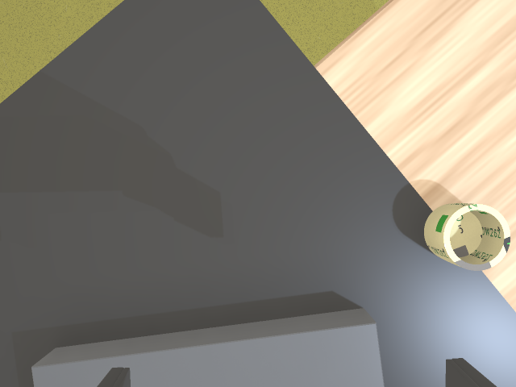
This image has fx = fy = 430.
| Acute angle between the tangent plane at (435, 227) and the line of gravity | 1 degree |
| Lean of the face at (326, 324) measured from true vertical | 0 degrees |
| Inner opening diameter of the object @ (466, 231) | 1.1 in |
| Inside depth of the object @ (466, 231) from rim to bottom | 0.8 in |
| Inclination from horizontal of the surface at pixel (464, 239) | 0 degrees |
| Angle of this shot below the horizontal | 89 degrees |
